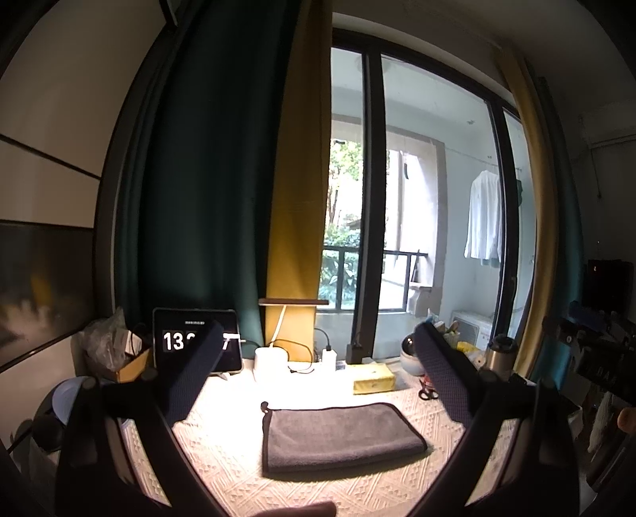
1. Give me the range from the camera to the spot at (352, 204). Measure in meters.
1.032
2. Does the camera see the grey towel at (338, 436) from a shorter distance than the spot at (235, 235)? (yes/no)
yes
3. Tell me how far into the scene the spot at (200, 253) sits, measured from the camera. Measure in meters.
0.627
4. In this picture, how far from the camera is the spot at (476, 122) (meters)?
1.247
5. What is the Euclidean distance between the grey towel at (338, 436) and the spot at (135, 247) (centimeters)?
70.6
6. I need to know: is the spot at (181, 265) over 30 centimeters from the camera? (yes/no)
yes
